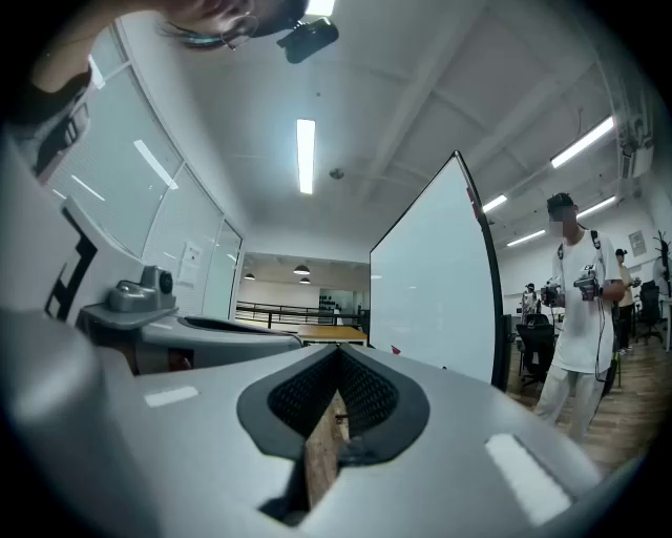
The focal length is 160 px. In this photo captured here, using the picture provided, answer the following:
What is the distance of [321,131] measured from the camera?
170.5 cm

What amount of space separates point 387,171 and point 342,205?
1.046 m

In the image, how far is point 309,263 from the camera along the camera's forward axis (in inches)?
183.44

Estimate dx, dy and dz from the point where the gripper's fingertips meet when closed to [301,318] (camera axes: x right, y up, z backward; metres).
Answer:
(-0.989, -1.396, -4.138)

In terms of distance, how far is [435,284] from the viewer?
1.945 ft

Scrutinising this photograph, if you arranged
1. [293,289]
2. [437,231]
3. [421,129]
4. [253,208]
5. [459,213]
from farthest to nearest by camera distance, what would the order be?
1. [293,289]
2. [253,208]
3. [421,129]
4. [437,231]
5. [459,213]

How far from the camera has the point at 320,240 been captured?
3.310 m

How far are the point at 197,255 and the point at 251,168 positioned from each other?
1.527m

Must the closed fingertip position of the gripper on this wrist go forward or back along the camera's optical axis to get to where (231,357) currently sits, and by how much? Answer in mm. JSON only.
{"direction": "back", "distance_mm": 34}

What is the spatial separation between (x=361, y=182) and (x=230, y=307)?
327.1 centimetres

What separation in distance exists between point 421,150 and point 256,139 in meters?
2.346

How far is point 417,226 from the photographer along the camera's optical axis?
2.421ft

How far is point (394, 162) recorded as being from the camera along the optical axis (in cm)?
211.8

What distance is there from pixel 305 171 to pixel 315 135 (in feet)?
1.731

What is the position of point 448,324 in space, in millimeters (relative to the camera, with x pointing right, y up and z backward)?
(404, -208, -488)

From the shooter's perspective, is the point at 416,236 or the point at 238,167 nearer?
the point at 416,236

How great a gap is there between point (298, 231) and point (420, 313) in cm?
302.2

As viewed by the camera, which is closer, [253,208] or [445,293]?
[445,293]

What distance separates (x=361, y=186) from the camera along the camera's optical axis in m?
2.577

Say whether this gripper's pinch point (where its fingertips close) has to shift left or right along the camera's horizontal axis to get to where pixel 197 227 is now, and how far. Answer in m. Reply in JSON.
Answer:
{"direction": "left", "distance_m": 1.751}

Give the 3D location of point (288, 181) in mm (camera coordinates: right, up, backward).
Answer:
(-814, 1417, -2369)

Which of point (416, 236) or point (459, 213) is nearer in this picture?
point (459, 213)

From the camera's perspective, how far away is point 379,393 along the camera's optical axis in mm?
68

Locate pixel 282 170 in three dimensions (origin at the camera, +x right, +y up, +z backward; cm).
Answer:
(-84.8, 149.7, -217.1)

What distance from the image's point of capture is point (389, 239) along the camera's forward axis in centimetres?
110.1

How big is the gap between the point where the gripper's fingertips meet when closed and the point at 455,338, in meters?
0.568

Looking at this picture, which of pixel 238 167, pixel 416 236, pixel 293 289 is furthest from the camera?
pixel 293 289
